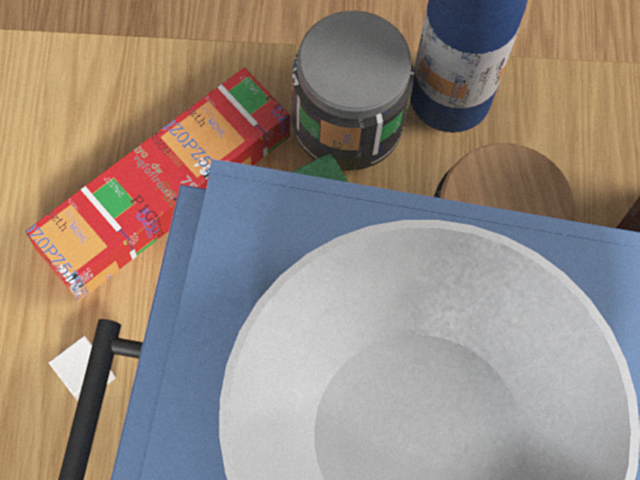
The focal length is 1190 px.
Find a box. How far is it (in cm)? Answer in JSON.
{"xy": [153, 181], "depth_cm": 79.4}
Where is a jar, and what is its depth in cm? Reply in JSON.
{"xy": [351, 89], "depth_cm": 75.6}
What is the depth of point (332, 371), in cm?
43.6
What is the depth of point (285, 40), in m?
1.69
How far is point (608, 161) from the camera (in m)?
0.85
